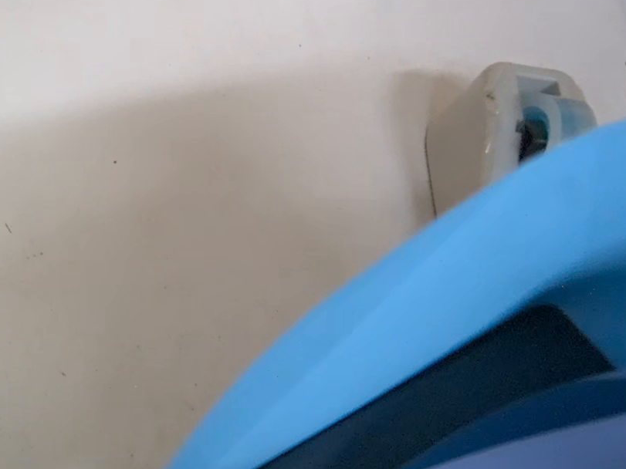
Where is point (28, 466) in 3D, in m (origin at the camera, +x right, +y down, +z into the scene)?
(-0.120, 0.093, 0.191)

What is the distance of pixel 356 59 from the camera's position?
14.26 inches

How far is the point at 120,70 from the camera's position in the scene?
301 mm

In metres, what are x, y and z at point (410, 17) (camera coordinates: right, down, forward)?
(0.055, -0.132, 0.395)

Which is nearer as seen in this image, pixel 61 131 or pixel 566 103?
pixel 61 131

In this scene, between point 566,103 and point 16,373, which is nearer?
point 16,373

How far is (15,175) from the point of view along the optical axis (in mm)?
248

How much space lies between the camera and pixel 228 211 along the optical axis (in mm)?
282

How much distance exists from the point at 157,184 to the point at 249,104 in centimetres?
7.8

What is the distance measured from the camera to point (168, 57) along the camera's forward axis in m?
0.32

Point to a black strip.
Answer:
[417, 403]

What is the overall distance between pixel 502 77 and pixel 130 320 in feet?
0.72

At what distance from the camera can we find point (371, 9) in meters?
0.39

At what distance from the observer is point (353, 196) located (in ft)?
1.03

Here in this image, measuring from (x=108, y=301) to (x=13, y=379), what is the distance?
0.06m

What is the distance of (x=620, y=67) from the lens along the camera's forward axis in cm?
43.2

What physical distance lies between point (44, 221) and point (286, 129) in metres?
0.15

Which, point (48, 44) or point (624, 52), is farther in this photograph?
point (624, 52)
